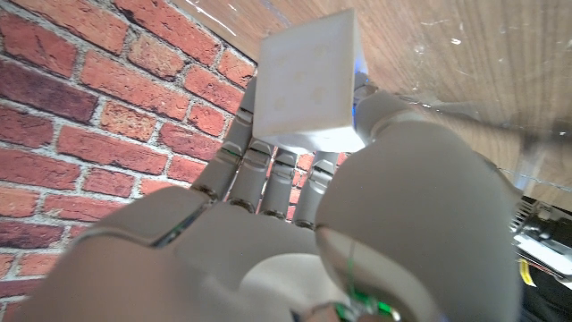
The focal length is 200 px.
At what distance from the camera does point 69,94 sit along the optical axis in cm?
36.4

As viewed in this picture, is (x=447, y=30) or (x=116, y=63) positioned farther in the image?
(x=116, y=63)

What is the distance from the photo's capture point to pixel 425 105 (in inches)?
12.04

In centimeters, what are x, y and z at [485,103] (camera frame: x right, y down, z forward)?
(22.7, -6.9, 23.0)

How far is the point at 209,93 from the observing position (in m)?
0.489

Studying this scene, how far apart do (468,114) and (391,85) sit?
10.7 cm

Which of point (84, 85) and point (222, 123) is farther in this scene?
point (222, 123)

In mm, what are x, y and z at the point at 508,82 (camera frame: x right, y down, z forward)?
(203, -73, 184)

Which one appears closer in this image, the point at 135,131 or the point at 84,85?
the point at 84,85

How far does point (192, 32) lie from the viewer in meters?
0.429

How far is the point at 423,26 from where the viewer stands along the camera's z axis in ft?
0.558

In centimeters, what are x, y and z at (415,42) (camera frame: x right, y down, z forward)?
(12.1, -11.2, 19.2)

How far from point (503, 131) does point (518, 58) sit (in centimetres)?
15.8

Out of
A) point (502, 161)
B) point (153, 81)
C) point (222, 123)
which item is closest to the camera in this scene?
point (502, 161)

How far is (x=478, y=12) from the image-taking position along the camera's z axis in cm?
13.7

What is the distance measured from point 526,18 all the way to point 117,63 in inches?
21.82

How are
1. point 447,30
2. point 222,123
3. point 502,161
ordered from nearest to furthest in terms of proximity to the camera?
point 447,30, point 502,161, point 222,123

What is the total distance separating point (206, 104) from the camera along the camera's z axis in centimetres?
49.5

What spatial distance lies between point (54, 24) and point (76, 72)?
2.59 inches

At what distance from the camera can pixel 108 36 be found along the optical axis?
365 millimetres

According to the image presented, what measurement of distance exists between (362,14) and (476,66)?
0.115 m

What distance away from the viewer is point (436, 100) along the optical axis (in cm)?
27.6
